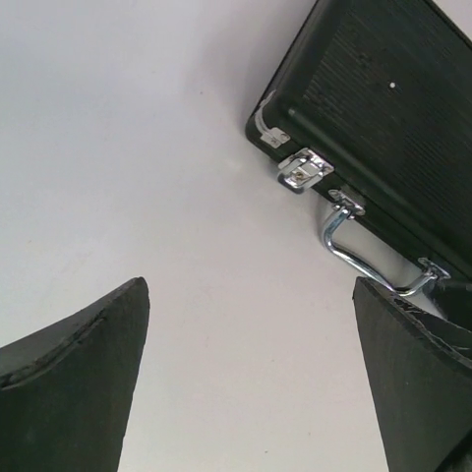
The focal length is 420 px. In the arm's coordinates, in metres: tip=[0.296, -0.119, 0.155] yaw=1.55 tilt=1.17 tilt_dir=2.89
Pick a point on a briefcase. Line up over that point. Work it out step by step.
Briefcase: at (427, 128)
Where the gripper would land: (147, 311)
Error right in the image ≈ 0.204 m
Error up in the image ≈ 0.148 m
Image right, in the arm's axes = (cos(yaw), sin(yaw)) = (cos(1.55), sin(1.55)) = (0.021, 1.000)
Image up, in the arm's axes = (-sin(yaw), cos(yaw)) = (-1.000, 0.021)
Move = error right * image right + error up * image up = 0.204 * (0.021, 1.000) + 0.148 * (-1.000, 0.021) = (-0.144, 0.207) m
Goal = tip + move = (0.296, -0.119) + (-0.144, 0.207) = (0.152, 0.088) m
Length of the move = sqrt((-0.144)^2 + 0.207^2) = 0.252 m
Lined up to begin with (within 0.02 m)? 0.252 >= 0.02, so no
